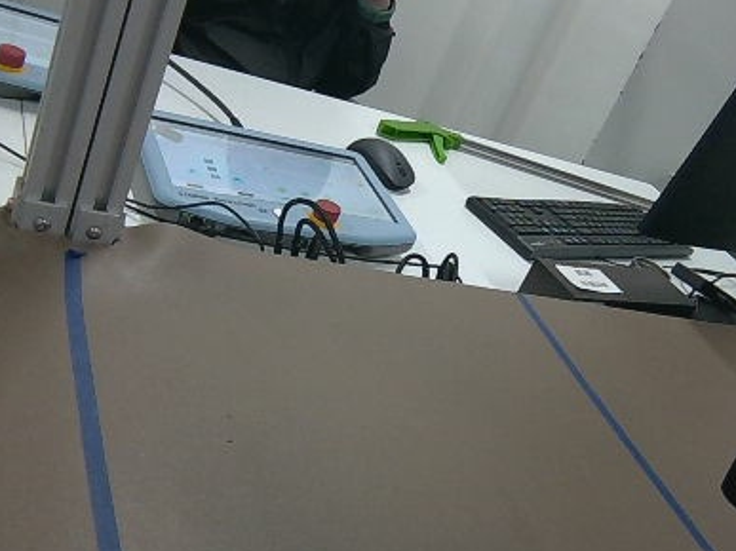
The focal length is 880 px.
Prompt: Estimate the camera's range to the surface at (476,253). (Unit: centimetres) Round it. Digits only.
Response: 112

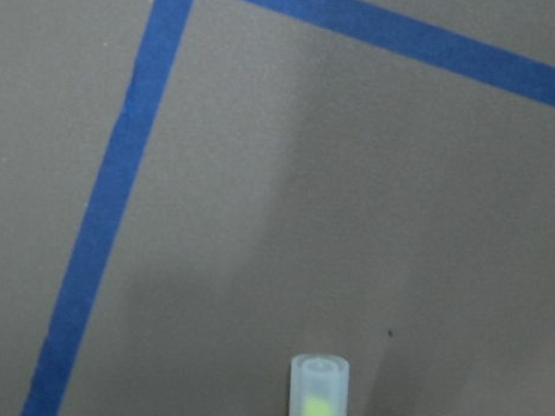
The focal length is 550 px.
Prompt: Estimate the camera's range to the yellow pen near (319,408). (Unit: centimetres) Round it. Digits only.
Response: 15

